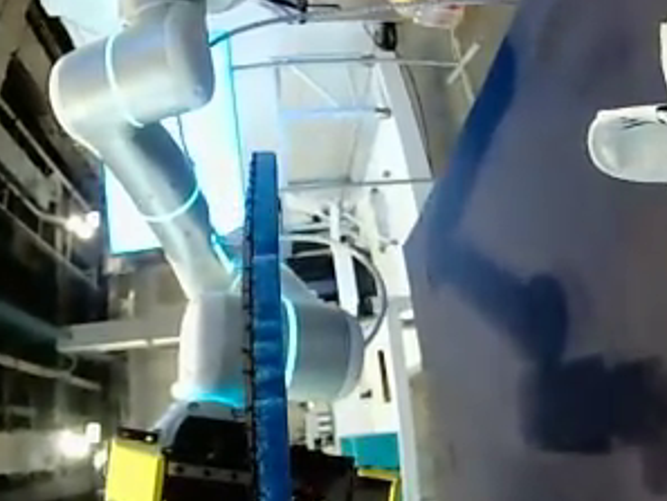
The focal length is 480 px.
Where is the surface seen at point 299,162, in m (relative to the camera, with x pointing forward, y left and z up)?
(4.207, 0.289, 0.788)

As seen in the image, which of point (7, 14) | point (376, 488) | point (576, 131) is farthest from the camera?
point (7, 14)

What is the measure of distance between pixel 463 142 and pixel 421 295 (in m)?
0.413

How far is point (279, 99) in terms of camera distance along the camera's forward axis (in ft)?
11.253

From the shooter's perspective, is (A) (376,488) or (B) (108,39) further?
(B) (108,39)

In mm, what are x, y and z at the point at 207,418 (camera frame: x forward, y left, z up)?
(262, 74, -99)

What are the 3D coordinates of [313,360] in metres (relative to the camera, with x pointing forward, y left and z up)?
(0.438, 0.019, -0.103)

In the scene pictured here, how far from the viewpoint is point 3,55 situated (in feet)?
12.574

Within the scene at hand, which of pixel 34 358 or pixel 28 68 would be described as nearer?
pixel 28 68

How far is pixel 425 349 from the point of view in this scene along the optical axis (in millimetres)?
1040

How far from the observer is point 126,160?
51.8cm

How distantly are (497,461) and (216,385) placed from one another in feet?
1.625

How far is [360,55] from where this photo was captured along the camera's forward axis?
11.233 ft

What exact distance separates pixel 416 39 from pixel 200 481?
3.239m

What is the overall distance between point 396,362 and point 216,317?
4.038 ft

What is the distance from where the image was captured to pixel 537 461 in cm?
53.8

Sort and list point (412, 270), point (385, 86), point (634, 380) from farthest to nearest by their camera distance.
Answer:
point (385, 86) > point (412, 270) > point (634, 380)

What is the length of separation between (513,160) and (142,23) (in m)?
0.482

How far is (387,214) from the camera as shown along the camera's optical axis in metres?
3.613

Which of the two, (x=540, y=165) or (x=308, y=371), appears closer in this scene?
(x=308, y=371)

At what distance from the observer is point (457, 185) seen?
31.44 inches

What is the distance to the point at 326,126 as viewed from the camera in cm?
385.5

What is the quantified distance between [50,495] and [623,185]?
627.1cm
